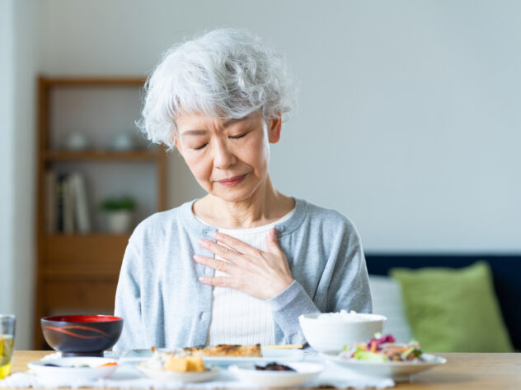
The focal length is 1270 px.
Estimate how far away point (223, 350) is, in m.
1.681
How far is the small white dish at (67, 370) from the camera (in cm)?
156.7
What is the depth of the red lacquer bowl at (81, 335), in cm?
166.9
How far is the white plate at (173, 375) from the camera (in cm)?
155.8
